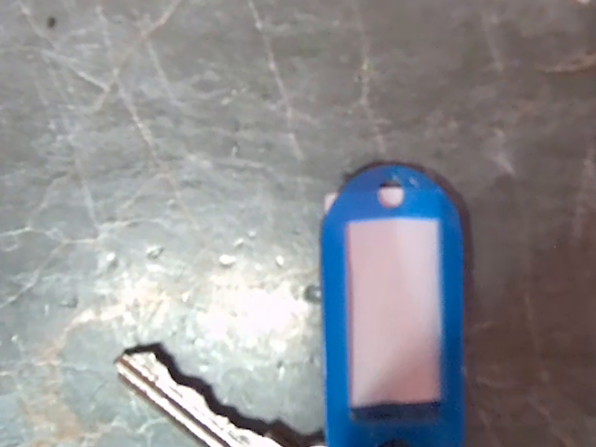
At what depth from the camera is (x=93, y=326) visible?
11.7cm

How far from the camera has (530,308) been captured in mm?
95

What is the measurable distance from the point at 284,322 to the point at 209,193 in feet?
0.076

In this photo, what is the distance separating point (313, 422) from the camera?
111 mm

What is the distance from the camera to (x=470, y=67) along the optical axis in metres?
0.087

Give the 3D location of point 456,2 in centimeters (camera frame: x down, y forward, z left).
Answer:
(-3.0, 8.5, -2.3)

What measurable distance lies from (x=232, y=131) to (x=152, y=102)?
0.014m

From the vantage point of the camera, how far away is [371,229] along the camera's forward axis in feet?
0.313

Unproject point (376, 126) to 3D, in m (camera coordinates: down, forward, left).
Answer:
(-0.014, 0.094, -0.012)

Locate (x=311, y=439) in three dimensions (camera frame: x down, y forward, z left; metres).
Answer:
(0.033, 0.112, -0.003)

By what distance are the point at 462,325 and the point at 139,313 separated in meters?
0.055

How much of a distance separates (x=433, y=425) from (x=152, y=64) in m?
0.069

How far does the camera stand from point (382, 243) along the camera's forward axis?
95mm

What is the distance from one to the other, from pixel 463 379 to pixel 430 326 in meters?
0.011

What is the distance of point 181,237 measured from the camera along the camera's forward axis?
108 mm

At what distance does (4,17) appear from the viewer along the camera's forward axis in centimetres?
10.5

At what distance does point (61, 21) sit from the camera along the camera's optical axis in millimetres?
103
